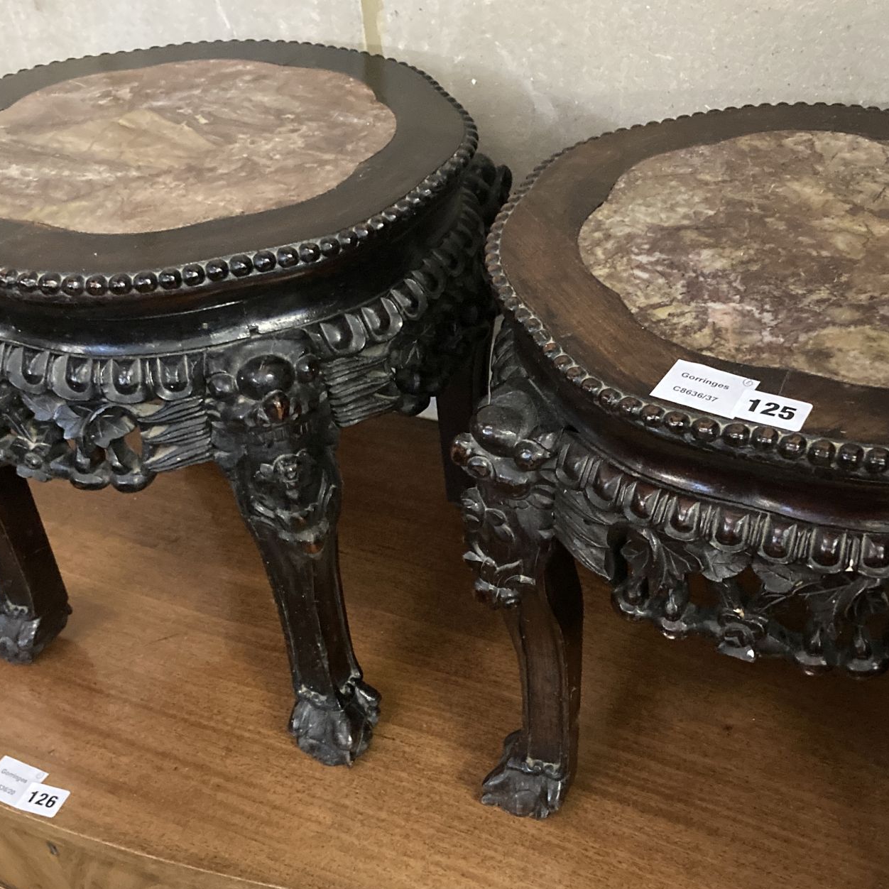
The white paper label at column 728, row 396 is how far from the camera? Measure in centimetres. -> approximately 78 centimetres
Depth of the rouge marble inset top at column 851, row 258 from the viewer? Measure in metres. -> approximately 0.88 metres
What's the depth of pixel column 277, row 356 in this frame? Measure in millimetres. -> approximately 900 millimetres
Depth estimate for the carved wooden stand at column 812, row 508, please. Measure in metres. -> approximately 0.78 metres
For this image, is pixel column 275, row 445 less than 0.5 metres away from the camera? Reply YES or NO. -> NO
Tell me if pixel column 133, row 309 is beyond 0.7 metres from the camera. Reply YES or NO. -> YES
